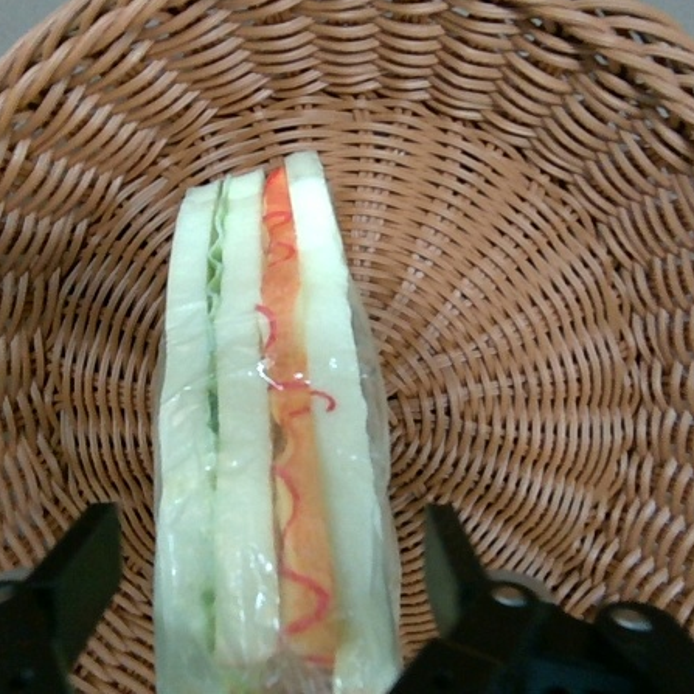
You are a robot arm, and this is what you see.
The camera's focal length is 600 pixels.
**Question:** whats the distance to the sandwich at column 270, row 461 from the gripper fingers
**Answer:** 4.0 cm

